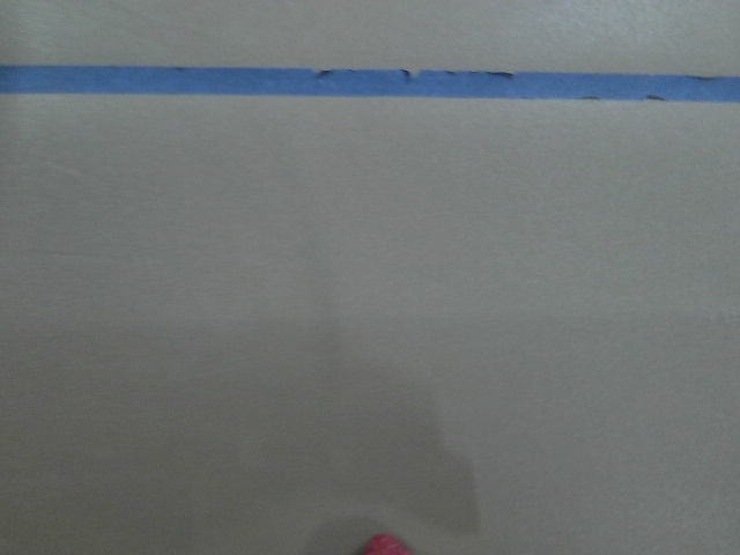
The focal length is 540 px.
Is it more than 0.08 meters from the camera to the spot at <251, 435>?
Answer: Yes.
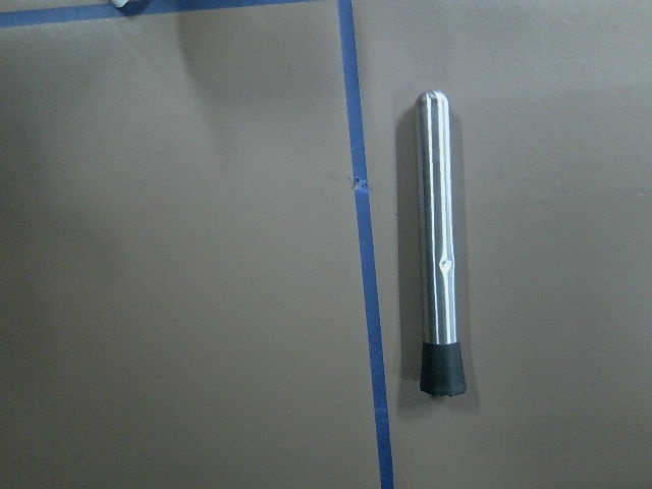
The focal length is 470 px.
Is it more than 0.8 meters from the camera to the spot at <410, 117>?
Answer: No.
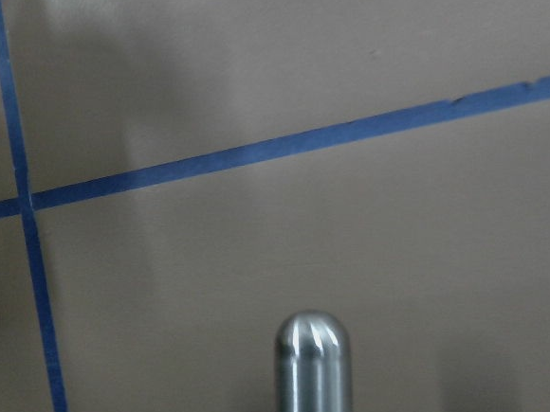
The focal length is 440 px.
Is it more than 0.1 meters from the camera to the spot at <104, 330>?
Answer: Yes.
